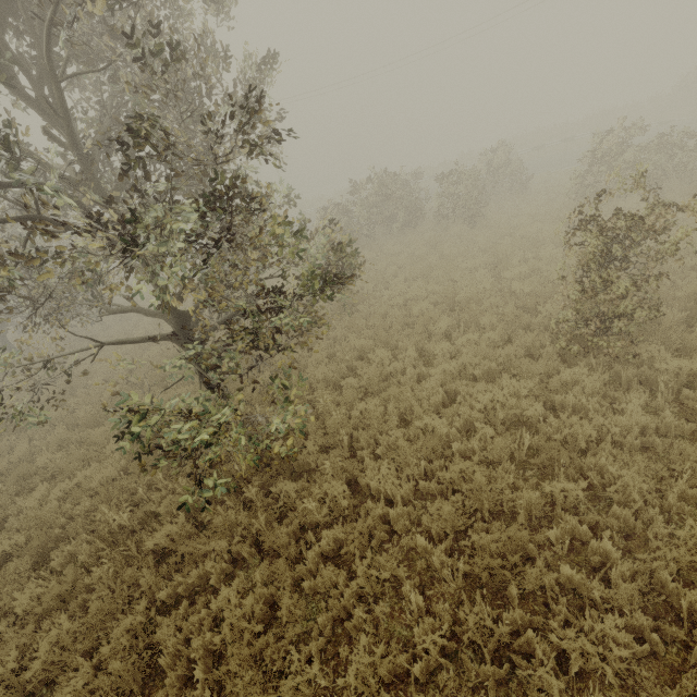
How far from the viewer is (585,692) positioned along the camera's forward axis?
3.04 metres

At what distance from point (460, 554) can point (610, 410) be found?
3.24 meters

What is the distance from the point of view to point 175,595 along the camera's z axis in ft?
17.2

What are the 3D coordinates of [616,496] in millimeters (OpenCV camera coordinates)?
(3451, 1897, 4480)

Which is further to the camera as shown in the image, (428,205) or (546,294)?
(428,205)

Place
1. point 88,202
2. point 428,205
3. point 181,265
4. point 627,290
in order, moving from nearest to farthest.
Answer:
point 181,265, point 627,290, point 88,202, point 428,205

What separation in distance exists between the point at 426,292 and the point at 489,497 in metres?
7.44

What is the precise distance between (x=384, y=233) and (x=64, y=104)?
16.4 m

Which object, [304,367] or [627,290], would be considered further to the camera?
[304,367]

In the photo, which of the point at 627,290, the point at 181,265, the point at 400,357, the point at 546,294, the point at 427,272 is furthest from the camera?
the point at 427,272

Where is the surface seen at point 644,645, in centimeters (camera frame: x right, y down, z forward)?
(264, 265, 311)

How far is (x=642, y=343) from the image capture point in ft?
20.1

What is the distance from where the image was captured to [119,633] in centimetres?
436

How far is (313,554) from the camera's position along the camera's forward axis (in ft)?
15.8

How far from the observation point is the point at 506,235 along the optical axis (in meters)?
14.4

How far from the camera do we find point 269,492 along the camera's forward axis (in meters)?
6.48

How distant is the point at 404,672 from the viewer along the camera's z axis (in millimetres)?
3760

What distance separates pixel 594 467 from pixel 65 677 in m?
7.56

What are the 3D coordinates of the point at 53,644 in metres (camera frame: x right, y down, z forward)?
(-4.11, 4.12, 4.86)

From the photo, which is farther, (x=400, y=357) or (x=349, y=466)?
(x=400, y=357)

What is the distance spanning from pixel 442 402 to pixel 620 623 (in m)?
4.21

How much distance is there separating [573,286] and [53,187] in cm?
727

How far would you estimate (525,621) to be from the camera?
374 cm
